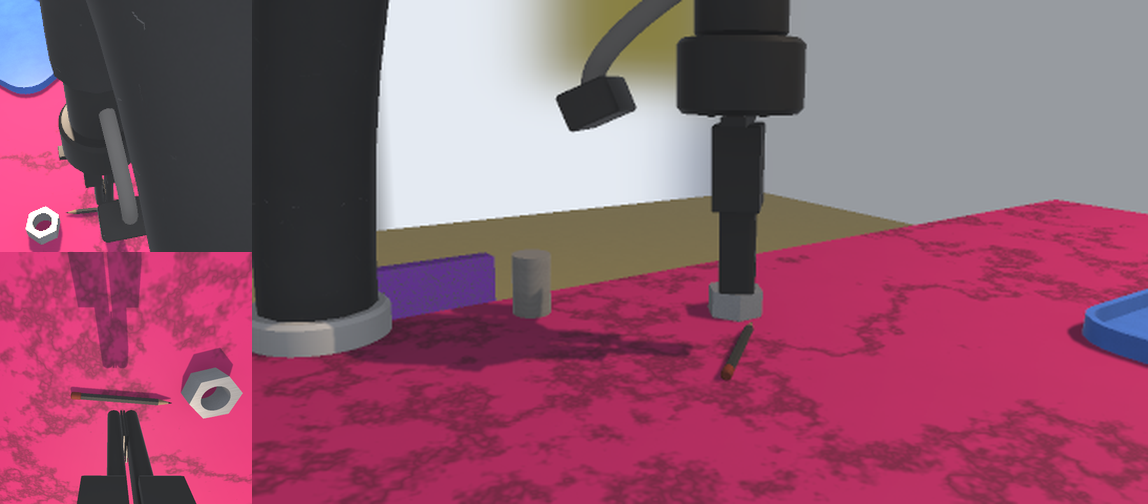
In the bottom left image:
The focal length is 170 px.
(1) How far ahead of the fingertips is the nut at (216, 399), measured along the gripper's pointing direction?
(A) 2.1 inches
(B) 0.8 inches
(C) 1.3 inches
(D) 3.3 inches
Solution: (C)
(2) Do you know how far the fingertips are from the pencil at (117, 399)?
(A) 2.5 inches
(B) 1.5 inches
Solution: (B)
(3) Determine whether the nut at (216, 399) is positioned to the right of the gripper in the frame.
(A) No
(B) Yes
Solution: (B)
